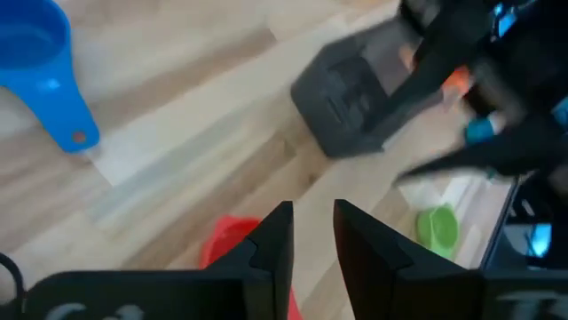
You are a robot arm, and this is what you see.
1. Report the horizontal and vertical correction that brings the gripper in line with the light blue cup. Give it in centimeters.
left: 18.8 cm; up: 4.3 cm
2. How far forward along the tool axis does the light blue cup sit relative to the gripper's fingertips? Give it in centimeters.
approximately 12.1 cm
